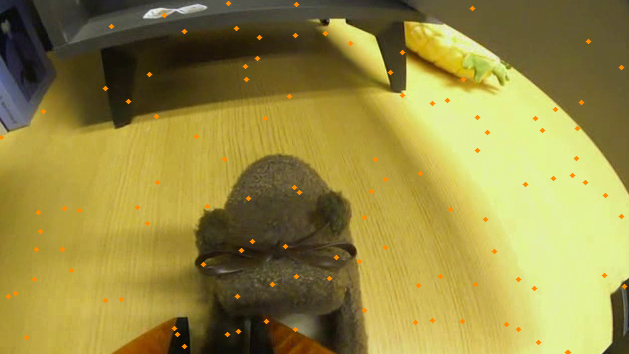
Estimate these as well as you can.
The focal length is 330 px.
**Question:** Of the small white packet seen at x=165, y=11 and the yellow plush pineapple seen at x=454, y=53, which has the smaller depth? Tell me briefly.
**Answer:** It looks like the small white packet is nearer.

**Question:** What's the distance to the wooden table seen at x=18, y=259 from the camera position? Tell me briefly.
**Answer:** Estimated at 18.7 cm.

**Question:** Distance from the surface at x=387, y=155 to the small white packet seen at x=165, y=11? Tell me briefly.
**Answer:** approx 27.0 cm

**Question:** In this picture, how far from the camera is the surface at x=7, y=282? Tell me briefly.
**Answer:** 16.9 cm.

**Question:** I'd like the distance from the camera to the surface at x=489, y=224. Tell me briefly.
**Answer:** Around 28.5 cm.

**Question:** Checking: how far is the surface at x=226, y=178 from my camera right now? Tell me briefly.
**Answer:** The surface at x=226, y=178 sits about 27.9 cm away.

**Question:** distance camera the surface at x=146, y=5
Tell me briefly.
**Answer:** I'd say 27.9 cm.

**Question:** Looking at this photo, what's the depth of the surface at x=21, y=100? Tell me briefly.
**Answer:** Its depth is about 30.4 cm.

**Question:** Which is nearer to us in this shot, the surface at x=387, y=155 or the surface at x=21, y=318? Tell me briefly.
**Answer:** Should be the surface at x=21, y=318.

